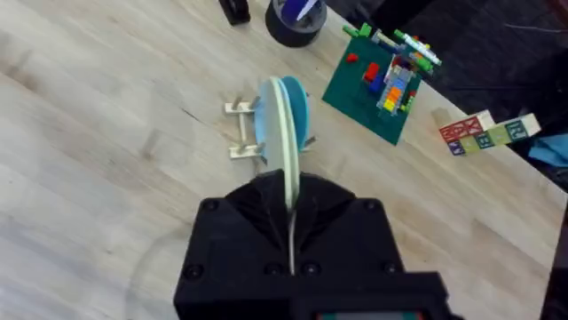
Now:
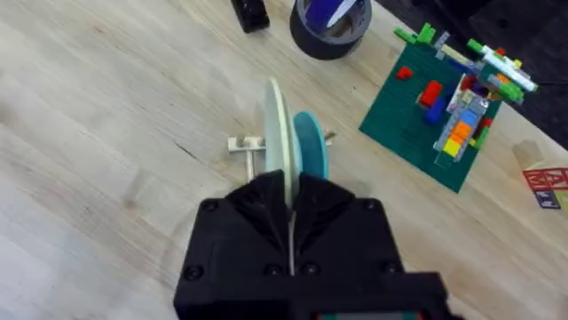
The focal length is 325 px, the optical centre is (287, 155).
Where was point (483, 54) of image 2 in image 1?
[404, 39]
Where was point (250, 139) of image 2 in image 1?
[242, 104]
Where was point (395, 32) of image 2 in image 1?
[343, 28]
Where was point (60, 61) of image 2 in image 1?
[83, 44]
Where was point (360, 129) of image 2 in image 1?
[323, 99]
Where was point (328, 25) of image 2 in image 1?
[297, 18]
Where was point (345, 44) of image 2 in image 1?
[309, 34]
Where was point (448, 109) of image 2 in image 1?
[384, 81]
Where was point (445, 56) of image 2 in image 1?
[379, 41]
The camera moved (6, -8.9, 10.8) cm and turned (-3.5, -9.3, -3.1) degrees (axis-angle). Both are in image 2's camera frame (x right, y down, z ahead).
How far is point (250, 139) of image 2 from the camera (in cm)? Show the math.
Same point in image 1: (242, 104)
Lens distortion: small
Without the rotation = (242, 104) rotated by (3.5, 9.3, 3.1) degrees = (298, 83)
Parallax in y = 83 − 139 = -56 px
Pixels from centre = 83 − 155 = -72 px
Depth = (focal length × move down − pixels from centre × move ahead) ÷ parallax = (325 × (-8.9) − (-72) × 10.8) ÷ (-56) = (-2892.5 − (-777.6)) ÷ (-56) = -2114.9 ÷ (-56) = 37.8 cm
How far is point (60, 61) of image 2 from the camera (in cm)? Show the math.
Same point in image 1: (83, 44)
Lens distortion: small
Without the rotation = (83, 44) rotated by (3.5, 9.3, 3.1) degrees = (153, 22)
Parallax in x = 153 − 60 = 93 px
Pixels from centre = 153 − 287 = -134 px
Depth = (focal length × move right − pixels from centre × move ahead) ÷ parallax = (325 × 6 − (-134) × 10.8) ÷ 93 = (1950 − (-1447.2)) ÷ 93 = 3397.2 ÷ 93 = 36.5 cm
